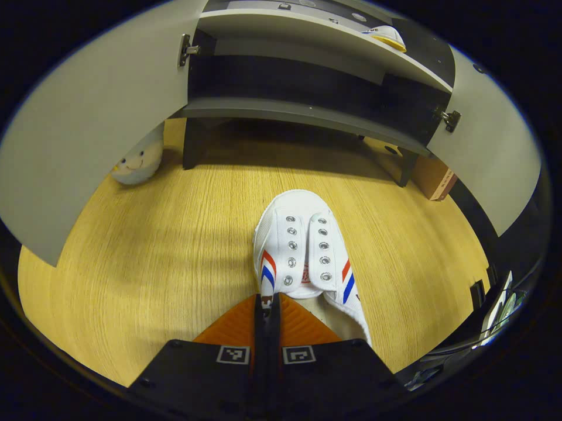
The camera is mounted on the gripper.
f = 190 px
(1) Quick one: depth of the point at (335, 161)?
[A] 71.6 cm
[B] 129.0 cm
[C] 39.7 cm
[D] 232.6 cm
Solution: [C]
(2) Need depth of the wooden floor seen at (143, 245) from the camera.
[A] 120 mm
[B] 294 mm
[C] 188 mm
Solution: [C]
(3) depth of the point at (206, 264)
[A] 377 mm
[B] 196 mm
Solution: [B]
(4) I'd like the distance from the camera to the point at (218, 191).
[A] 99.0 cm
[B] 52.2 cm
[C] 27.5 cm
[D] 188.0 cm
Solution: [C]
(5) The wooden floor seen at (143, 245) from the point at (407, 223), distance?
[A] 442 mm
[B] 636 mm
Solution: [A]
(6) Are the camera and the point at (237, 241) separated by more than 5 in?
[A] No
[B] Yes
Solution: [B]
